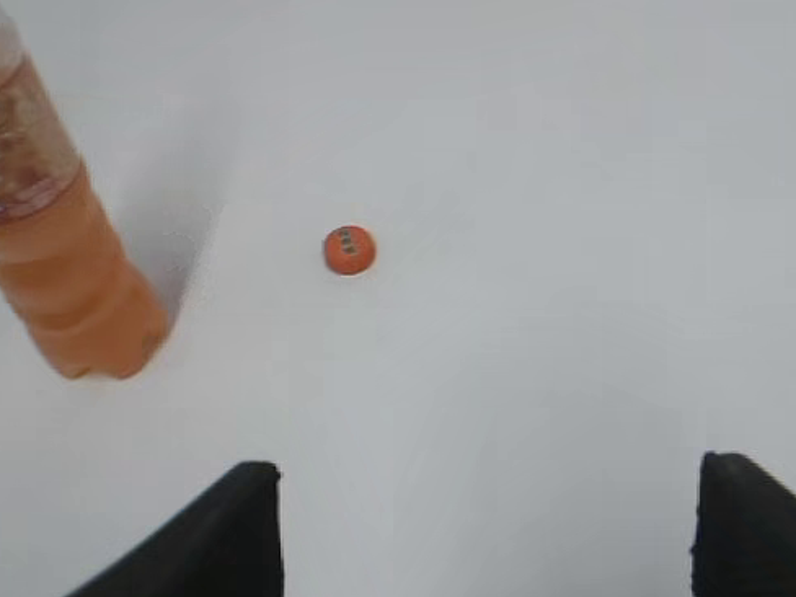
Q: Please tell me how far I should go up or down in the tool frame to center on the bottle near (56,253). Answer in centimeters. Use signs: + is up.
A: -3.7
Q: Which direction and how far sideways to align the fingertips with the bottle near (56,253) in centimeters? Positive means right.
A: -19.2
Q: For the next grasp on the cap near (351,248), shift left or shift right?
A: left
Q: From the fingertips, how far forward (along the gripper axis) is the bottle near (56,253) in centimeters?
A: 25.4
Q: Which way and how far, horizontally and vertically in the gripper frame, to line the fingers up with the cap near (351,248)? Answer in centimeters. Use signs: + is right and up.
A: -7.6, -6.4
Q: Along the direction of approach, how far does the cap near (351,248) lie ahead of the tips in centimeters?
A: 34.9
